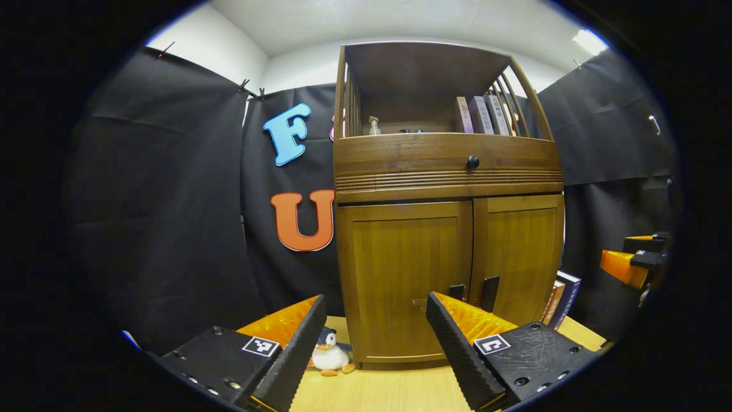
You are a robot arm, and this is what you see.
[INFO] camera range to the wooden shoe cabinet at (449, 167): 35.3 centimeters
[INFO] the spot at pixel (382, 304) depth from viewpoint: 37.3 centimeters
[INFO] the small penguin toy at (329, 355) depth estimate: 40.1 centimeters
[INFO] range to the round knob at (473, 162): 33.7 centimeters
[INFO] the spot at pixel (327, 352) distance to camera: 40.0 centimeters
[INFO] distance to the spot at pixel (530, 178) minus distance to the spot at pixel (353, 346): -6.9 centimeters
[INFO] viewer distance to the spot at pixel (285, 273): 84.1 centimeters
